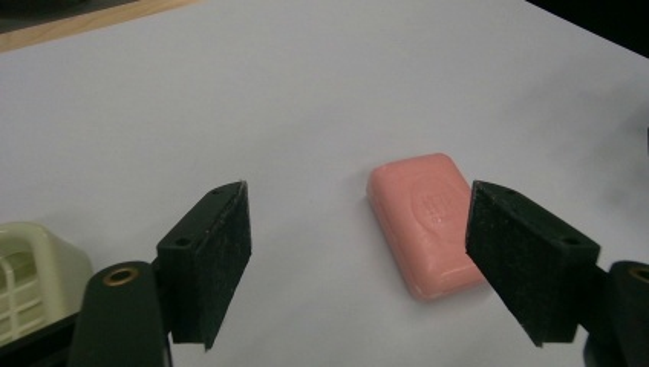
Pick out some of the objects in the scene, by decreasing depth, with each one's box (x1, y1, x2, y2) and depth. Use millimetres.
1. pink soap bar: [367, 153, 484, 300]; 176 mm
2. pale green plastic basket: [0, 222, 92, 346]; 140 mm

